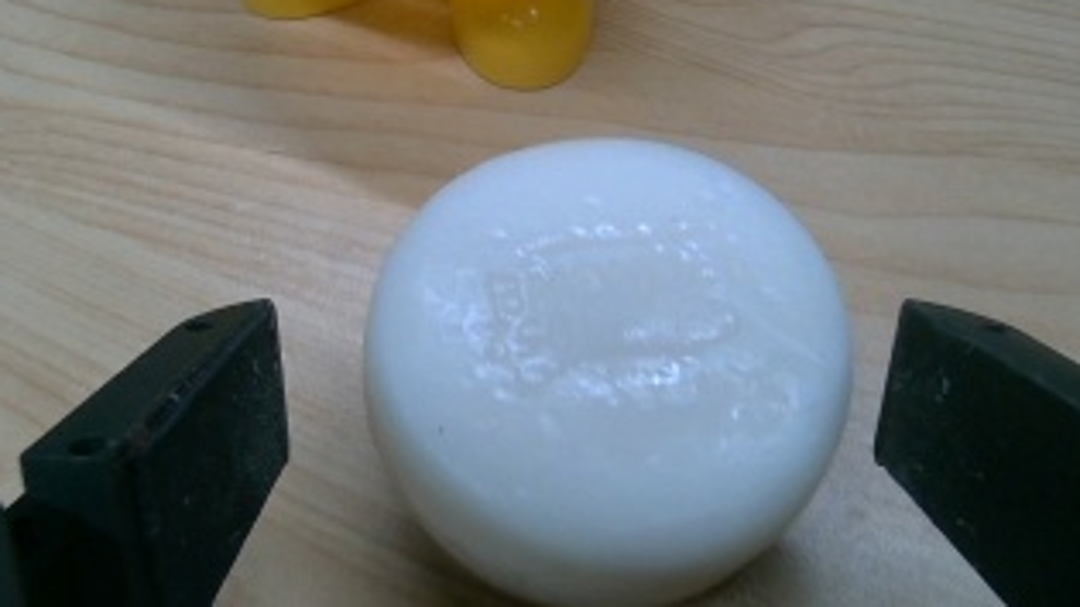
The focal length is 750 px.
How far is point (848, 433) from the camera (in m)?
0.12
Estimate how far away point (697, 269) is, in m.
0.10
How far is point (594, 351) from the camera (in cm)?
9.1
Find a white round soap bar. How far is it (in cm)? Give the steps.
Pixel: (608, 334)
Opposite edges: (368, 375), (848, 375)
Apparent span = 848 − 368 = 480 px
Actual span ≈ 5.9 cm
Distance from the camera = focal length × actual span ÷ apparent span = 750 × 5.9 ÷ 480 = 9.2 cm
